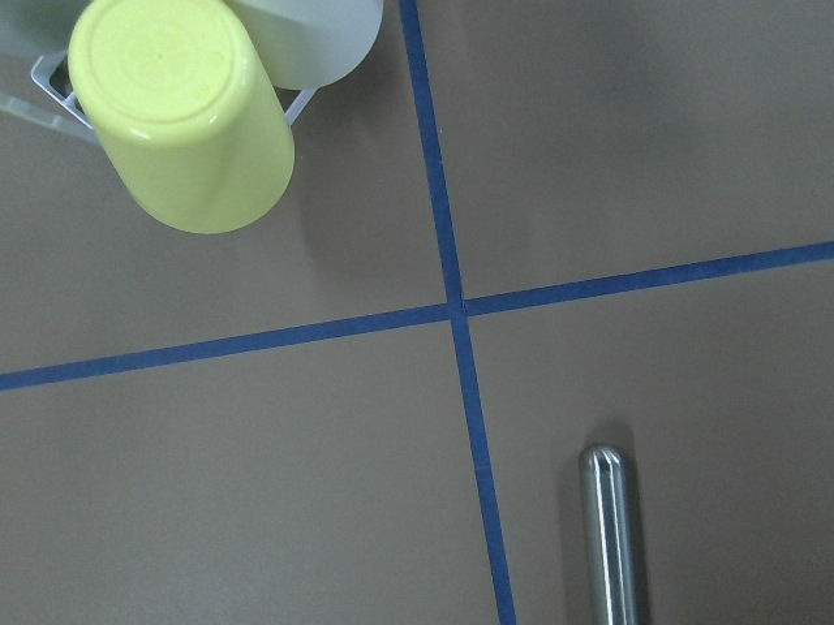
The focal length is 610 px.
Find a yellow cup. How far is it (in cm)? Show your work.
Position in the image: (172, 85)
Edge pixels: (102, 145), (262, 68)
Apparent size = √((262 − 102)² + (145 − 68)²) = 178 px
Actual size ≈ 6.1 cm
Depth = focal length × actual size ÷ apparent size = 610 × 6.1 ÷ 178 = 20.9 cm
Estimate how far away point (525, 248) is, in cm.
34.3
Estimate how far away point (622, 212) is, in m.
0.339
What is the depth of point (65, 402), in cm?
36.4
